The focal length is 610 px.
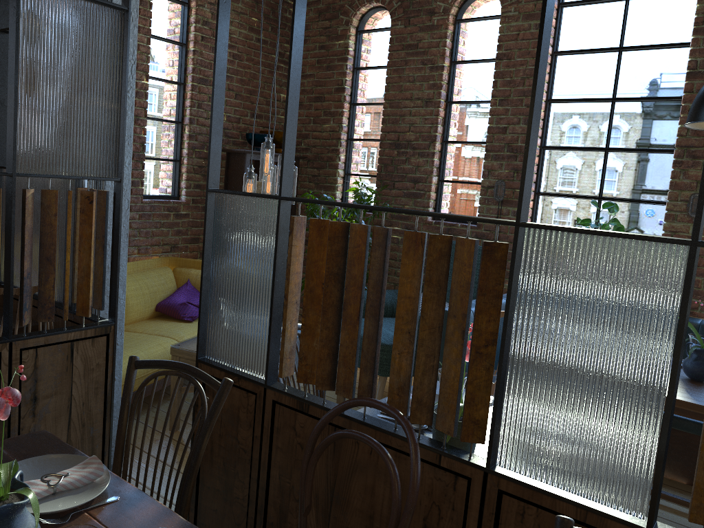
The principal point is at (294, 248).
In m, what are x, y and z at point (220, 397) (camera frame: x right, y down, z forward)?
(-0.21, 0.42, 1.71)

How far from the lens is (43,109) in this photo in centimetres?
217

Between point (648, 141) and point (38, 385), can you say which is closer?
point (38, 385)

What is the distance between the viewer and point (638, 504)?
1277 millimetres

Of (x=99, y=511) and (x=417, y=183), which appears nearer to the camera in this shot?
(x=99, y=511)

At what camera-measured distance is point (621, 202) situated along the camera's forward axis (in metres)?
4.20

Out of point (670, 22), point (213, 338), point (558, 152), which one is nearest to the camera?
point (213, 338)

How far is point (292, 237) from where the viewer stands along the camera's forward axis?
1.81 metres

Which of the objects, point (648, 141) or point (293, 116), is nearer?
point (293, 116)

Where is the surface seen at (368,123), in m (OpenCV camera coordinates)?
(0.65, -1.10, 5.33)

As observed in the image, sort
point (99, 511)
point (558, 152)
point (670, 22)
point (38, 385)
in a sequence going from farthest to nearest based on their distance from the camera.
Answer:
point (558, 152) → point (670, 22) → point (38, 385) → point (99, 511)

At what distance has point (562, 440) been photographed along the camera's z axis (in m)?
1.37

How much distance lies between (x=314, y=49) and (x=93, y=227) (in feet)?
12.1

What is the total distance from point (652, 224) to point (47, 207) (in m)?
3.81

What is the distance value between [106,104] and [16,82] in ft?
1.20

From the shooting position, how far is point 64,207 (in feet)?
8.86

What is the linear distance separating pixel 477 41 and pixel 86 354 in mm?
3754

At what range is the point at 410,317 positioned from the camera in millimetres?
1592

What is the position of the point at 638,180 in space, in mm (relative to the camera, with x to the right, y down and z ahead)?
(2346, -464, 4135)

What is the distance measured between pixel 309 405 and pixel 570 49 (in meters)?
3.75

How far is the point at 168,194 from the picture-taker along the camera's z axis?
197 inches

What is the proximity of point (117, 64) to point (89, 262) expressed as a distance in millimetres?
781

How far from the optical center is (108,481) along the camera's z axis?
1421 mm
